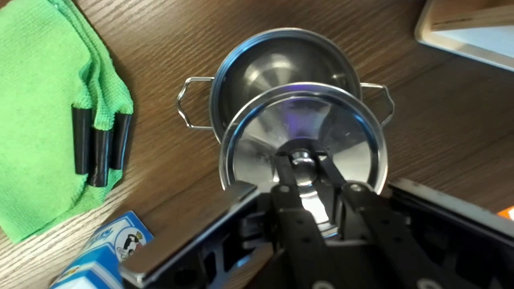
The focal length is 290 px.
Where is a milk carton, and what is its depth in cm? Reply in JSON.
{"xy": [100, 253], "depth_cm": 21.2}
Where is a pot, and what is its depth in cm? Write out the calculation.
Pixel: (277, 64)
Endpoints: (179, 91), (356, 74)
Size in the image = √((356 − 179)² + (91 − 74)²) = 178 px
Actual size ≈ 12.9 cm
Distance = focal length × actual size ÷ size in the image = 290 × 12.9 ÷ 178 = 21.0 cm
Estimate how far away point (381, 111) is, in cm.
22.9
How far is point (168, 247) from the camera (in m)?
0.090
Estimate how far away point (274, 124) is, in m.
0.178
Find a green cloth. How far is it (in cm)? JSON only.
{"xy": [36, 112], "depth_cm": 22.3}
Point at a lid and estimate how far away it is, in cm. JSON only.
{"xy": [297, 117], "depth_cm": 17.6}
